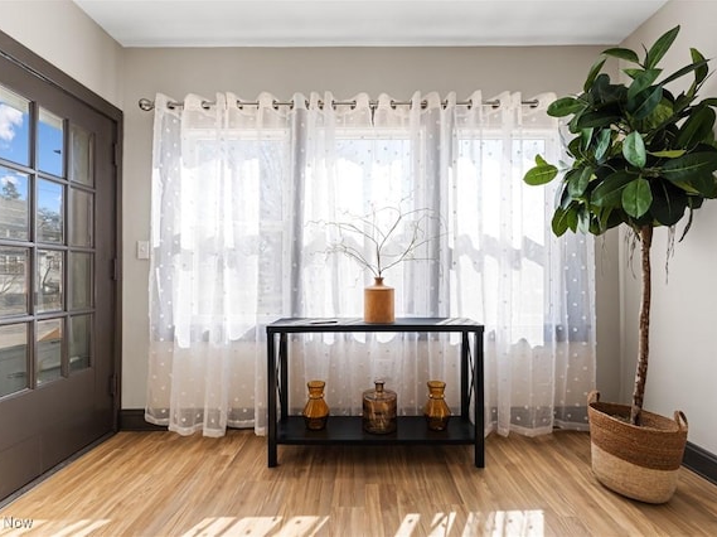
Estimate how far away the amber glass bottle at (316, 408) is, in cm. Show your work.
Edges: (316, 379), (316, 430)
Real size ≈ 27.2 cm
Size in the image = 430 − 379 = 51 px
Focal length ≈ 430 px
Distance from the camera = focal length × real size ÷ size in the image = 430 × 27.2 ÷ 51 = 229.3 cm
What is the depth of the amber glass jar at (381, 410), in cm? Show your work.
Edges: (379, 379), (379, 434)
Real size ≈ 28.7 cm
Size in the image = 434 − 379 = 55 px
Distance from the camera = focal length × real size ÷ size in the image = 430 × 28.7 ÷ 55 = 224.4 cm
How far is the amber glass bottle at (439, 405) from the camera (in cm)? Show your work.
Edges: (438, 380), (438, 431)
Real size ≈ 27.0 cm
Size in the image = 431 − 380 = 51 px
Distance from the camera = focal length × real size ÷ size in the image = 430 × 27.0 ÷ 51 = 227.6 cm
